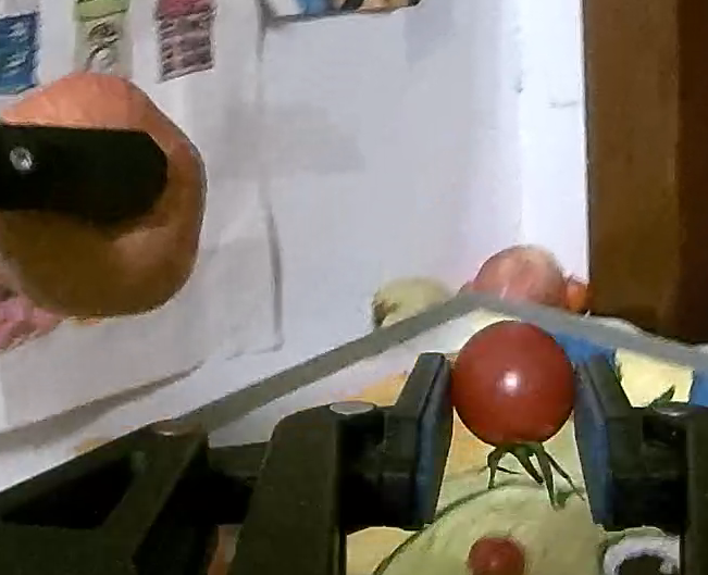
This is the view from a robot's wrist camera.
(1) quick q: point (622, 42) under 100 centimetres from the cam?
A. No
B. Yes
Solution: B. Yes
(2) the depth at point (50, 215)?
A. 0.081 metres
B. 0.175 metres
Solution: B. 0.175 metres
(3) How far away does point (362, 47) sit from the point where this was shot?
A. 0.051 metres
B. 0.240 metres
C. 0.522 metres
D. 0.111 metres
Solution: C. 0.522 metres
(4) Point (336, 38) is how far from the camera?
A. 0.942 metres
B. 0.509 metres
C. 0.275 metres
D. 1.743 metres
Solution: B. 0.509 metres
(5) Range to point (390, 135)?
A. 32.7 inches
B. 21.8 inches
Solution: B. 21.8 inches
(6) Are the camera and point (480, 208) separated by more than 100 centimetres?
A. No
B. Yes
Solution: A. No
